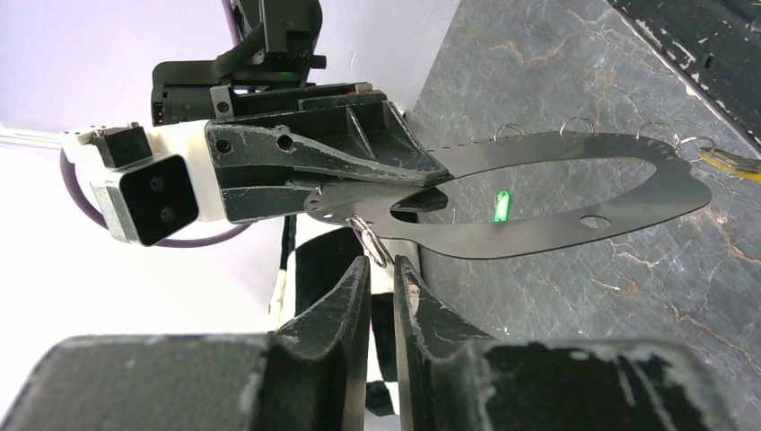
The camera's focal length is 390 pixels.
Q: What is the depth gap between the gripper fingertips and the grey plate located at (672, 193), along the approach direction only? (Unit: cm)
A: 1.7 cm
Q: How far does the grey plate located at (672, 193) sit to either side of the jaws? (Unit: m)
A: 0.109 m right
